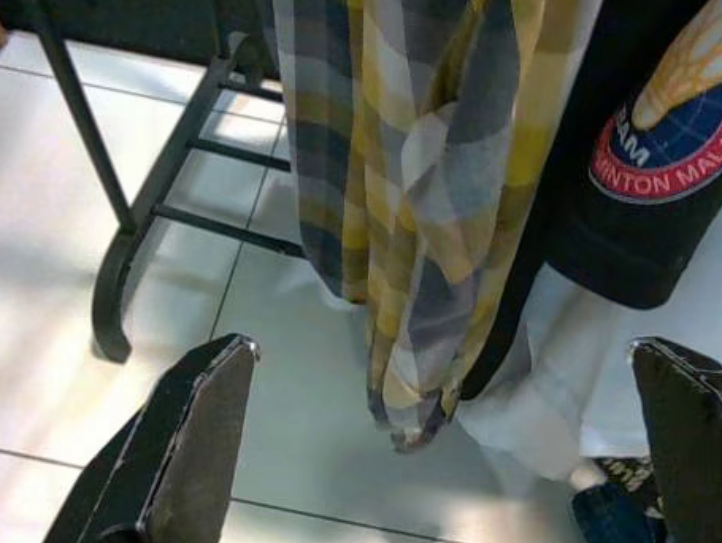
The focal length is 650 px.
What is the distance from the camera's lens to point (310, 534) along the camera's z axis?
716 mm

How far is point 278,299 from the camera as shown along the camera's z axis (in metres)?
0.85

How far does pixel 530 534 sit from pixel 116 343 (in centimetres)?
53.4

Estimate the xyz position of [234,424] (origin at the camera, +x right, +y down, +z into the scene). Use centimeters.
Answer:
(-2.0, 2.4, 10.0)

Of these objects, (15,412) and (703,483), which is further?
(15,412)

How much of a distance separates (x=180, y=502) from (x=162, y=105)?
1.00 m

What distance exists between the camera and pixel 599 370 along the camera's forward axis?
1.134ft

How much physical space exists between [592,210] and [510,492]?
0.59 m

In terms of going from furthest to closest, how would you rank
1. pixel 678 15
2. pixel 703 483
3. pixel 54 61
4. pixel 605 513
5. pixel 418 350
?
1. pixel 605 513
2. pixel 54 61
3. pixel 418 350
4. pixel 678 15
5. pixel 703 483

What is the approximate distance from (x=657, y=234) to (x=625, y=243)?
12mm

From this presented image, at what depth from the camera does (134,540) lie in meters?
0.07

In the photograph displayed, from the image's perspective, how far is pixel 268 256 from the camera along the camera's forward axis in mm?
880

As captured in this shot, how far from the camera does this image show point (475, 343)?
0.37 meters

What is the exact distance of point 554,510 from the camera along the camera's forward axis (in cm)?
74.9

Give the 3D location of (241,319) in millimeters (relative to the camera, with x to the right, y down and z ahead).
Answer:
(-154, 63, 834)

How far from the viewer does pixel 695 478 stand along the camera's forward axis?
0.08m

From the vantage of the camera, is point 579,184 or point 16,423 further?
point 16,423

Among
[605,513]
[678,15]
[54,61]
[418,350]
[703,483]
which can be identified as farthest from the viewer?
[605,513]

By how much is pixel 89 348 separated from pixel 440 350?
0.60 meters

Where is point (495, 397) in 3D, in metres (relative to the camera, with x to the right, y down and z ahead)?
(0.115, 0.108, 0.539)

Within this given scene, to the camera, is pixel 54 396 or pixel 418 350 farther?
pixel 54 396

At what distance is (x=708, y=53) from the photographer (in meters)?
0.19

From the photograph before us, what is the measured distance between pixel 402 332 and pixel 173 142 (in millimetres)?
550
